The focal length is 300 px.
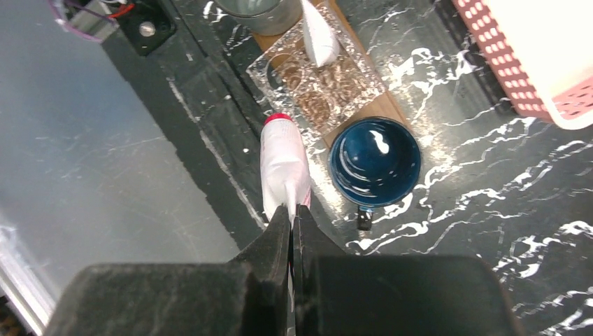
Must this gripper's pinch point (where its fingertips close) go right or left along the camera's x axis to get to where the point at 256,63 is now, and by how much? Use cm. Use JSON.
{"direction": "left", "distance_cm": 3.1}

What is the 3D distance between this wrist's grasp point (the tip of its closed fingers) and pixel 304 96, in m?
0.174

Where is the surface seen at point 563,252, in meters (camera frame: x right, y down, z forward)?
(0.341, 0.104, 0.383)

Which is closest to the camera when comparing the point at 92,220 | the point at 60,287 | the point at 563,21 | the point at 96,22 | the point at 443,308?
the point at 443,308

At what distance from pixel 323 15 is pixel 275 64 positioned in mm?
63

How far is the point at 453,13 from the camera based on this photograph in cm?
35.1

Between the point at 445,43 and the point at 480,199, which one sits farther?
the point at 480,199

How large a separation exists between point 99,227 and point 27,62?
0.278 metres

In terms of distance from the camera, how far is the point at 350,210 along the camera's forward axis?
42.1 centimetres

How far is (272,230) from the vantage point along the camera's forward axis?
0.105 m

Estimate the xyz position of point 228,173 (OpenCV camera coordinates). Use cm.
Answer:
(-10.0, 0.3, 44.1)

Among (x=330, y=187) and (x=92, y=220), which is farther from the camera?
(x=92, y=220)

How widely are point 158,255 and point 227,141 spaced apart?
0.743 ft

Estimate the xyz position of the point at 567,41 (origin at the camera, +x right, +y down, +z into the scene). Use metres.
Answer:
(0.301, -0.144, 0.334)

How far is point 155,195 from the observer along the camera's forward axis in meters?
0.470

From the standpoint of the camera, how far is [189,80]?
42.6cm

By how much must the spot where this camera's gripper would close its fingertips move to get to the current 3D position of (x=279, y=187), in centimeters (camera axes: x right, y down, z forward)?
(-0.1, -0.9, 0.7)

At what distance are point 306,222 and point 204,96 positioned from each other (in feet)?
1.196

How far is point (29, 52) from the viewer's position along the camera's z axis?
18.07 inches

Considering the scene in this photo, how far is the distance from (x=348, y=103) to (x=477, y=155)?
20.3 centimetres

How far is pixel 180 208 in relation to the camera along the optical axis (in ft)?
1.530

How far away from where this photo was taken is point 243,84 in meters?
0.412

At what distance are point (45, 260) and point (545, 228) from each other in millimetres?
786

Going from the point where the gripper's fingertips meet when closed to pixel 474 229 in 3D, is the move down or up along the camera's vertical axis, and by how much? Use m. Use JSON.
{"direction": "down", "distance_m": 0.059}

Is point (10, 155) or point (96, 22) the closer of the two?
point (96, 22)

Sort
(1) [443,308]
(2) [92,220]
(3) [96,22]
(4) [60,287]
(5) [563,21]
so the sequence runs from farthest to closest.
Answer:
(4) [60,287] → (2) [92,220] → (3) [96,22] → (5) [563,21] → (1) [443,308]

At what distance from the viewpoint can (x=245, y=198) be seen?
1.459ft
